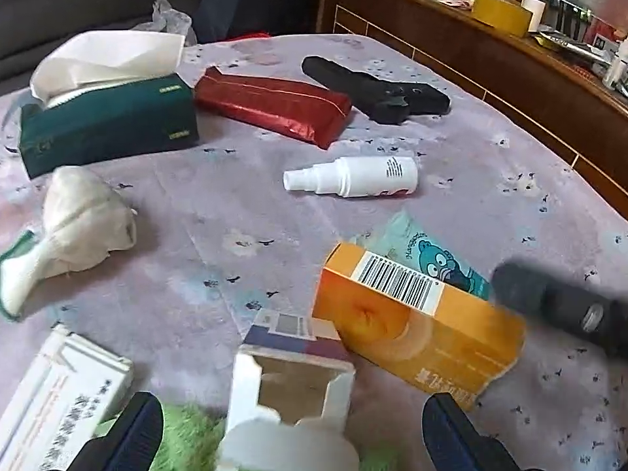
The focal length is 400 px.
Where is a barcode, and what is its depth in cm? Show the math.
Position in the image: (402, 284)
Opposite edges: (357, 265), (439, 299)
Span in pixels = sqrt((439 - 357)**2 + (299 - 265)**2) = 89 px
Physical span ~ 4.2 cm
Depth = focal length * physical span / span in pixels = 400 * 4.2 / 89 = 18.9 cm
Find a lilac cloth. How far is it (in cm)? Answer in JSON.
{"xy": [231, 240], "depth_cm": 25.2}
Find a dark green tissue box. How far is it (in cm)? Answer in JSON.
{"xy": [148, 116], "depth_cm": 27.5}
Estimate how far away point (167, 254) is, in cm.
23.9
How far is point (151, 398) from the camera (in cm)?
10.5
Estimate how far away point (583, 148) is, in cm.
47.4
